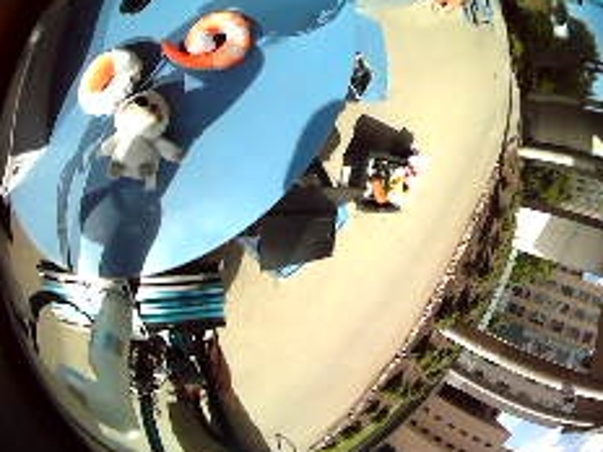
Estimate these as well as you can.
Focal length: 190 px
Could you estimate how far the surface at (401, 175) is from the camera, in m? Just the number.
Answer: 1.206
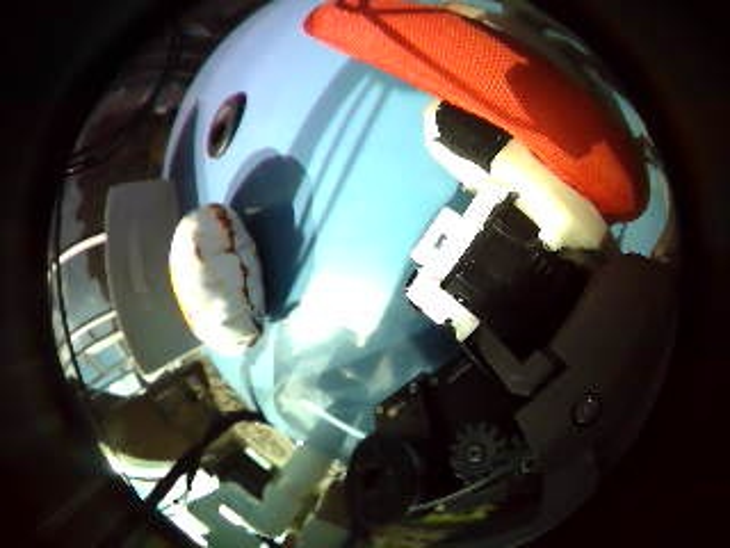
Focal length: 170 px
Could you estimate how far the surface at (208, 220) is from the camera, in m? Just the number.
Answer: 0.077
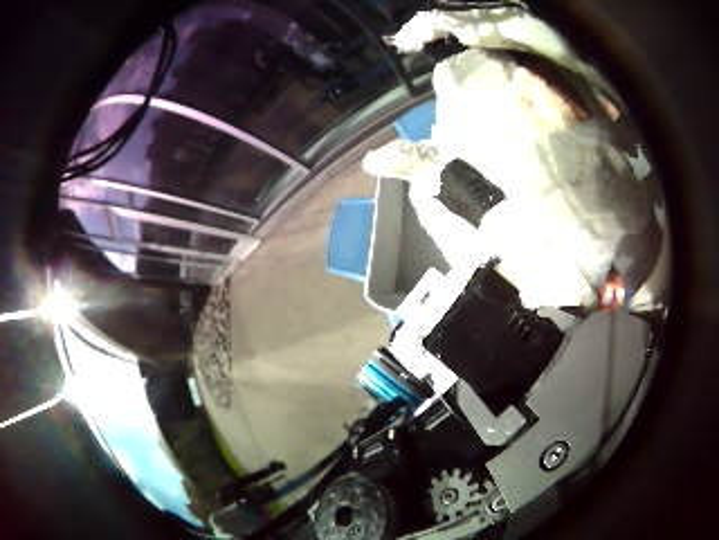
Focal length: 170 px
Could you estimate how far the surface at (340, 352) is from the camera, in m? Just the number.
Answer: 1.475
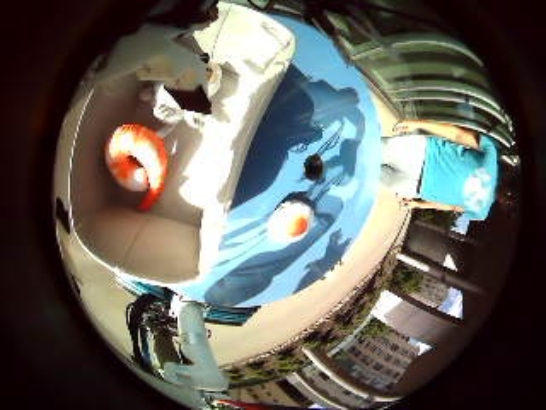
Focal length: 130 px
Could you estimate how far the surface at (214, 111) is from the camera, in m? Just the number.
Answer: 0.192
